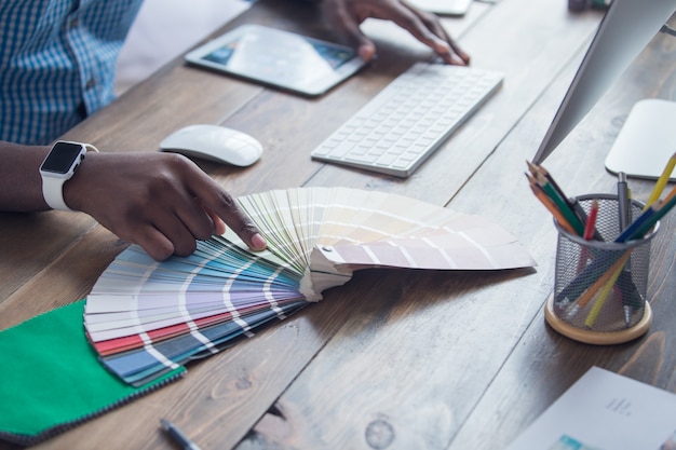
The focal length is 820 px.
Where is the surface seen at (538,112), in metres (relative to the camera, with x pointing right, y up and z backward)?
(0.32, 0.18, -1.32)

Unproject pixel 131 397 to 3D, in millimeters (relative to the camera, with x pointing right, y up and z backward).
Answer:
(-203, -170, -808)

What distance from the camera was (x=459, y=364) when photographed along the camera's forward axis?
84 centimetres

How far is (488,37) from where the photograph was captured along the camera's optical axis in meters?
1.58

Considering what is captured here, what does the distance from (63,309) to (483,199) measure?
55 cm

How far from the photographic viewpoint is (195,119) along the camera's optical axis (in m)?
1.34

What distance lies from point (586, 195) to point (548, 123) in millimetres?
430

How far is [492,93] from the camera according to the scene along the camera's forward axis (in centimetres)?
139

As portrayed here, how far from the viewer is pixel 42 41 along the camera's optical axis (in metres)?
1.55

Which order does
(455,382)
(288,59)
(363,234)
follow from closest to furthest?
(455,382)
(363,234)
(288,59)

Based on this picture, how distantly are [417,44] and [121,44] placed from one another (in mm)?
669

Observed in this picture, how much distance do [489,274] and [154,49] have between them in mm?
1428

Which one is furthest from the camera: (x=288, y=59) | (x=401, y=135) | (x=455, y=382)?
(x=288, y=59)

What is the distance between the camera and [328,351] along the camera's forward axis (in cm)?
86

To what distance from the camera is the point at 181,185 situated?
1.05 meters

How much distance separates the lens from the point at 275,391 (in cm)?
81

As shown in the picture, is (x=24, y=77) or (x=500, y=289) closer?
(x=500, y=289)

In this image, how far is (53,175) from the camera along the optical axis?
42.5 inches

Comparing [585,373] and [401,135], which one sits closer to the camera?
[585,373]

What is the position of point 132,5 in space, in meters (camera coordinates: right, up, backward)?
(-0.43, 0.46, -1.73)

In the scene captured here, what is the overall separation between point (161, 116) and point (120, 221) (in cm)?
37

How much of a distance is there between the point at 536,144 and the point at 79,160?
2.16ft

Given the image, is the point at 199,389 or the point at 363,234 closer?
the point at 199,389
